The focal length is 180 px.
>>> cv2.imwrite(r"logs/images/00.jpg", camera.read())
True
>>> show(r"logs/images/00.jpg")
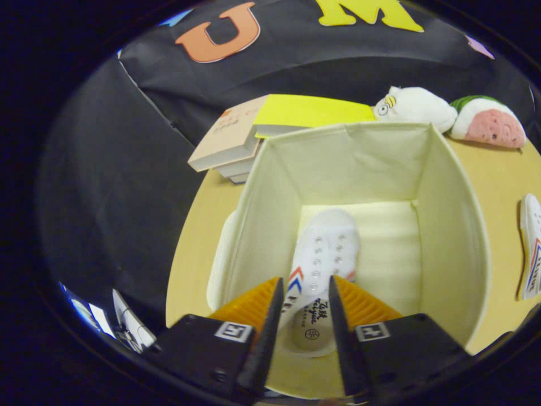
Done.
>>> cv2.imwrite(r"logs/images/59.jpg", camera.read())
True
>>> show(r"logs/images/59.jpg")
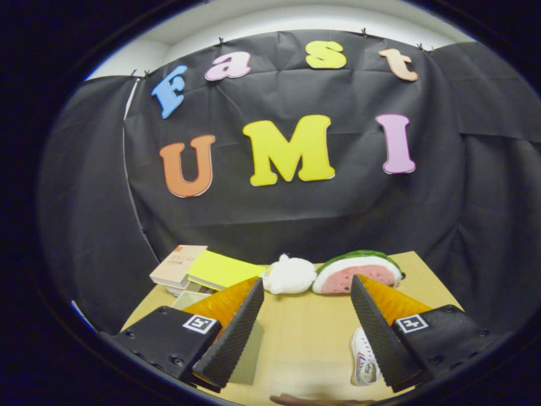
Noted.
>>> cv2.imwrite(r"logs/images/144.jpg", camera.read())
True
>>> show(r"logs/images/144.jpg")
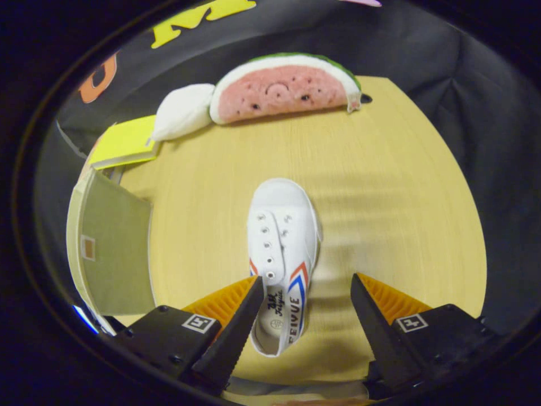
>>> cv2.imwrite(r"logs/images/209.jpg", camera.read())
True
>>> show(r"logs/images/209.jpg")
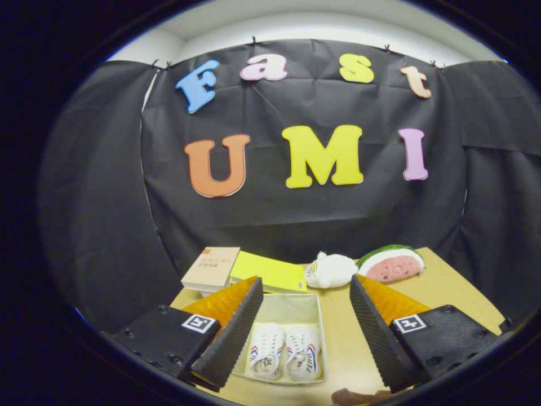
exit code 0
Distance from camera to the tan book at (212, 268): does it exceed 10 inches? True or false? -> true
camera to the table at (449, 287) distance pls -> The camera is 11.0 inches from the table at (449, 287).
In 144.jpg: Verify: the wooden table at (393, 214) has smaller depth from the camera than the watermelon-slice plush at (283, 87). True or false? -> true
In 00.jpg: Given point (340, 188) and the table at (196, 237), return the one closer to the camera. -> Should be point (340, 188).
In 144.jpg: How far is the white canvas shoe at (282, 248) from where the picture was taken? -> 7.1 inches, roughly.
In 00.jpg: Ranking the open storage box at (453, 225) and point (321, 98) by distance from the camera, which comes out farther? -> That would be point (321, 98).
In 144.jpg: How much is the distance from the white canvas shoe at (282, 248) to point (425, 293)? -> It comes to 7.7 inches.
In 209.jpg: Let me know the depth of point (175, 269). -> The camera is 35.8 inches from point (175, 269).
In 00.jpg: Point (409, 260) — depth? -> I'd estimate 7.0 inches.
